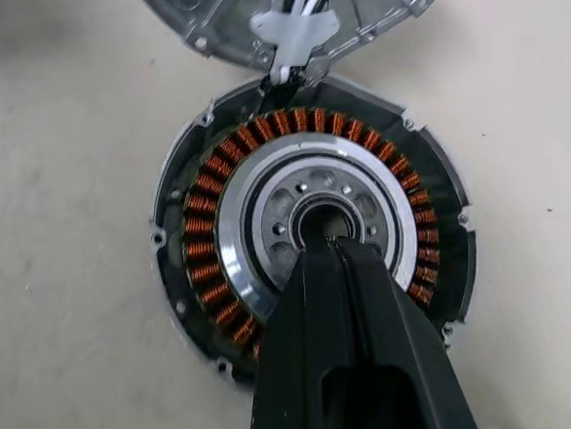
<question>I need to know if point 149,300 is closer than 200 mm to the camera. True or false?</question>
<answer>true</answer>
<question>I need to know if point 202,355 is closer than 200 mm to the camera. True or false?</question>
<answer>true</answer>
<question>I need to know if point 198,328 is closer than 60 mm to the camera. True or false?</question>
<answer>false</answer>
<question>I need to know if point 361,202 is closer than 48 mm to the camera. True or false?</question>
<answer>false</answer>
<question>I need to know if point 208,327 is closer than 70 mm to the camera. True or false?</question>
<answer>false</answer>
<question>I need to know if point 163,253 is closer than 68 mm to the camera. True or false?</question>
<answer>false</answer>
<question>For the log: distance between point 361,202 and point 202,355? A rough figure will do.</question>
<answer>58 mm</answer>
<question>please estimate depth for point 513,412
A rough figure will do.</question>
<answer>132 mm</answer>
